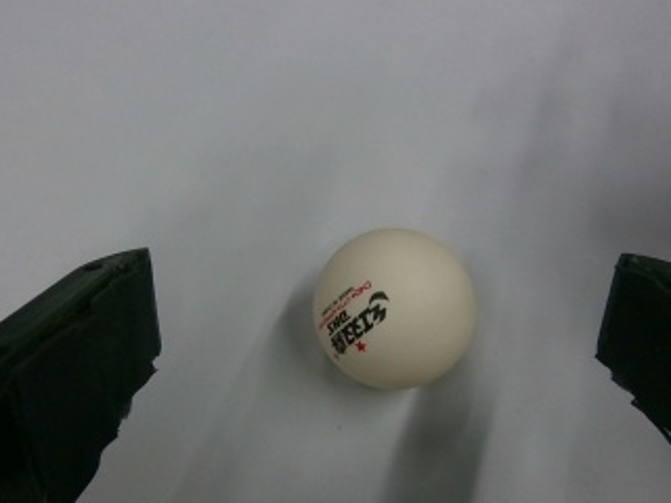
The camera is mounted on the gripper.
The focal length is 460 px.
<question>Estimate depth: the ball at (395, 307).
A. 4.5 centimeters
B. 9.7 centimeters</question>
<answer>B</answer>
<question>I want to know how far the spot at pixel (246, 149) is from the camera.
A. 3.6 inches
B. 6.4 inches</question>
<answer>B</answer>
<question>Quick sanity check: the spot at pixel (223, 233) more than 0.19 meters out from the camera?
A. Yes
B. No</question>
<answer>B</answer>
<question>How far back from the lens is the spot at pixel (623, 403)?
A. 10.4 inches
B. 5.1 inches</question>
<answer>B</answer>
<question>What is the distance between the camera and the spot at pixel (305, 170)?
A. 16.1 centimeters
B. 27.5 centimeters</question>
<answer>A</answer>
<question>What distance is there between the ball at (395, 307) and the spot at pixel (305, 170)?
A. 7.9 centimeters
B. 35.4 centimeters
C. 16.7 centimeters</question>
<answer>A</answer>
